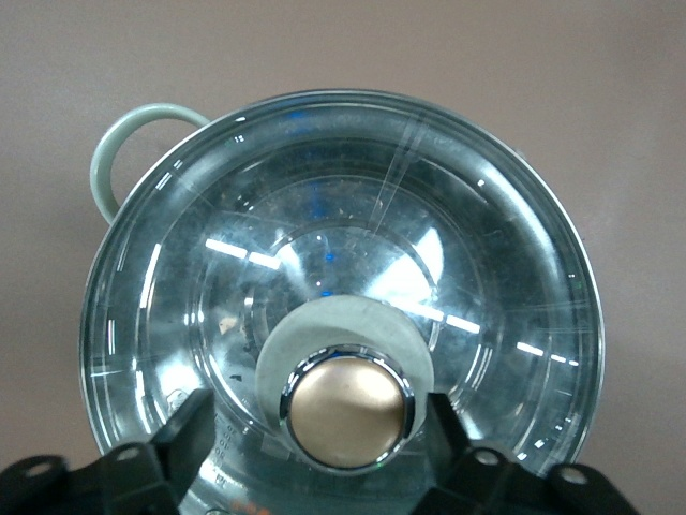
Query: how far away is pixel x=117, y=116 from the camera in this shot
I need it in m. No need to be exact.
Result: 0.31 metres or so.
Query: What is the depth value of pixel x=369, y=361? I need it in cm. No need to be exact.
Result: Around 13 centimetres.
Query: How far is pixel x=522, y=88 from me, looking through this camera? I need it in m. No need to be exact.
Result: About 0.32 metres.
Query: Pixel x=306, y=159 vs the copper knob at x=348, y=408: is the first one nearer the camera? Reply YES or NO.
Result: NO.
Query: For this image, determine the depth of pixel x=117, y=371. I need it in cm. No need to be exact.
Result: Maybe 19 centimetres.
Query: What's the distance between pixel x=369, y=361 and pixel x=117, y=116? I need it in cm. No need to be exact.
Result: It comes to 29 centimetres.
